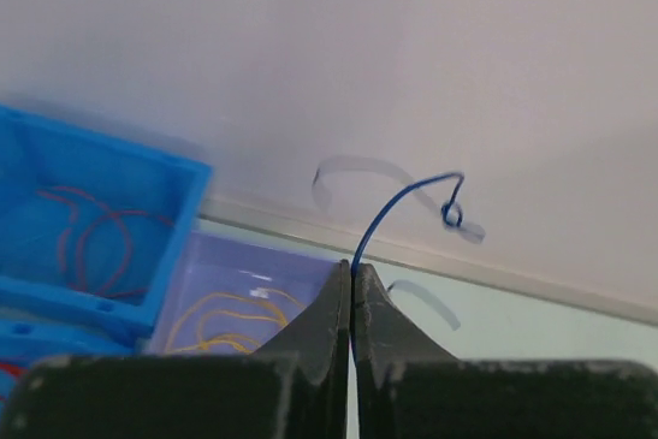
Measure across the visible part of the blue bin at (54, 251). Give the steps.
Physical size ≈ 16.0 cm
Edges: (42, 315), (94, 132)
Size in the image = √((94 - 42)² + (315 - 132)²) = 190 px
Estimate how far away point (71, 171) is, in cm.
45.5
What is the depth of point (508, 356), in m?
0.547
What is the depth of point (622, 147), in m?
0.393
